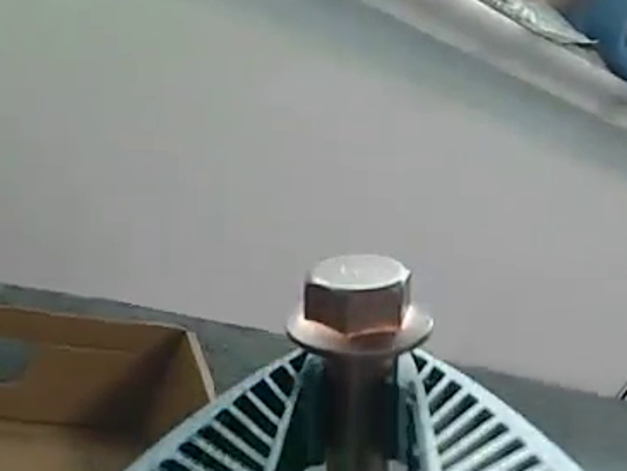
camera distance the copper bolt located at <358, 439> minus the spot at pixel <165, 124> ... -32.4 cm
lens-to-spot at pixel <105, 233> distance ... 46.2 cm
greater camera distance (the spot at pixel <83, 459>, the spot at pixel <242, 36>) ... the spot at pixel <242, 36>
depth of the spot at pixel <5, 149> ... 41.9 cm
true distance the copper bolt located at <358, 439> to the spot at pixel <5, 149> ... 35.6 cm
